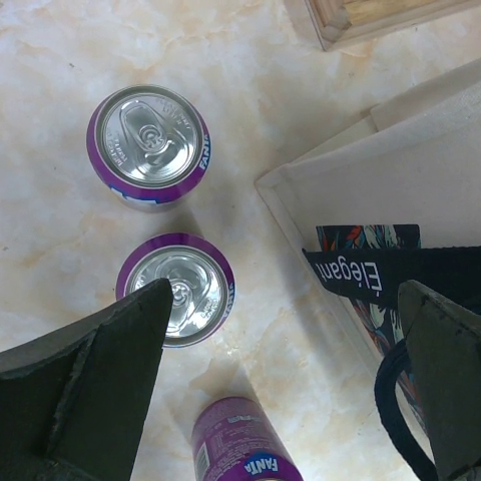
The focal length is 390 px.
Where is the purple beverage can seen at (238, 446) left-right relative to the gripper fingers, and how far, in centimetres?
That's 2.9 cm left.

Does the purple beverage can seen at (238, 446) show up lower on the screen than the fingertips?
Yes.

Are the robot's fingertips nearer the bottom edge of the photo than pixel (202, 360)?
No.

